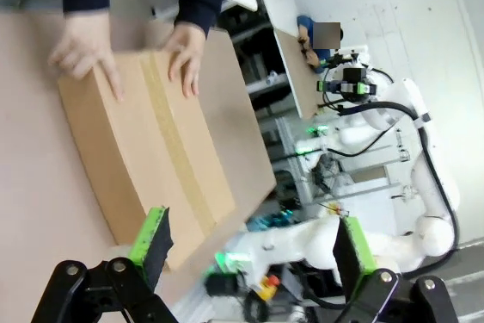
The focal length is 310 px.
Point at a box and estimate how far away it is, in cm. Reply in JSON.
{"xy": [146, 147], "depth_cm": 48.2}
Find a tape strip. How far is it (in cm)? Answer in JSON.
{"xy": [157, 94], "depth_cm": 53.7}
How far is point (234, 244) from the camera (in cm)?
100.9
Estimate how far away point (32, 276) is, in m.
0.35
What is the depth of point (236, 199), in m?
0.89
